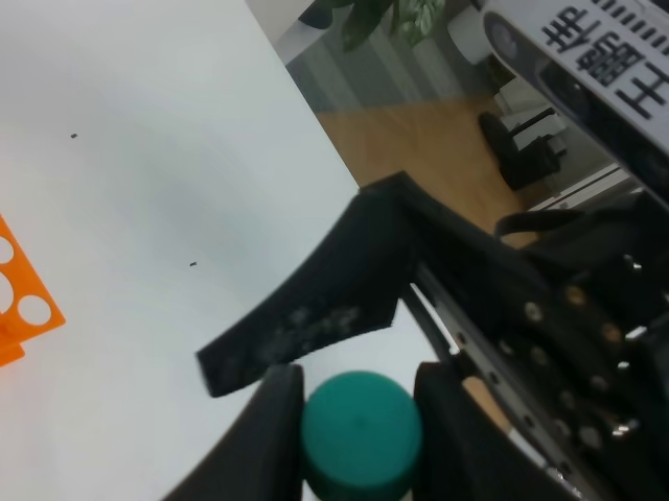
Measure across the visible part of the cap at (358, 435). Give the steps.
True size ≈ 2.0 cm
Opposite edges: (301, 435), (422, 435)
Size in pixels = 422 - 301 = 121 px
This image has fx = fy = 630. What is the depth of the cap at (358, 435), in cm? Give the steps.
Depth = focal length × true size / size in pixels = 630 × 2.0 / 121 = 10.4 cm
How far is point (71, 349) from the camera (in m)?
0.379
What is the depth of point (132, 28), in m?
0.565
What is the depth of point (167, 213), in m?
0.491
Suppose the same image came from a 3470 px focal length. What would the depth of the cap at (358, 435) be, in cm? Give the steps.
Depth = focal length × true size / size in pixels = 3470 × 2.0 / 121 = 57.4 cm
